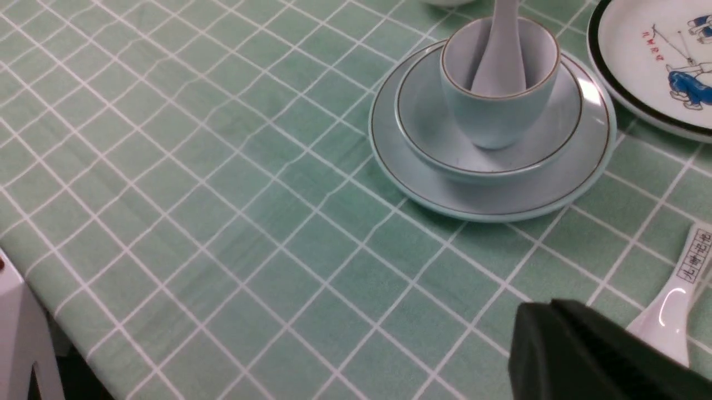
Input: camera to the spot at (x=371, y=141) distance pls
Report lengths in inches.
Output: 15.4 inches
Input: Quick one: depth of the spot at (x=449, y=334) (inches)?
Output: 13.0 inches
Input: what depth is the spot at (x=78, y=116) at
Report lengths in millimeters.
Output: 476 millimeters
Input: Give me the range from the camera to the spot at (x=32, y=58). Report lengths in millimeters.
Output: 528 millimeters
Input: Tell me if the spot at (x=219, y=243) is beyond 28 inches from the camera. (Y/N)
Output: N
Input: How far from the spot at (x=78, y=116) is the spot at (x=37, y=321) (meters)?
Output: 0.198 meters
